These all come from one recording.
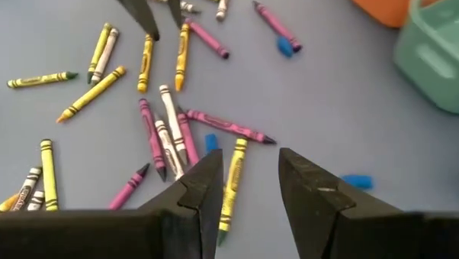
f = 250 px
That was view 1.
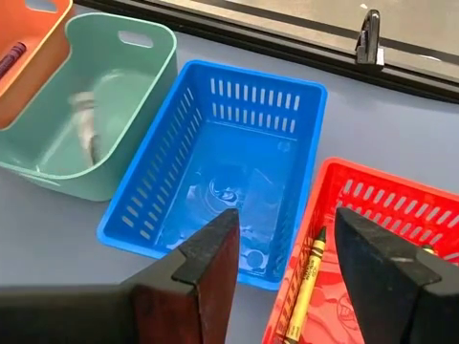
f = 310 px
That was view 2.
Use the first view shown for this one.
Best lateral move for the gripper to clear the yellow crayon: right.
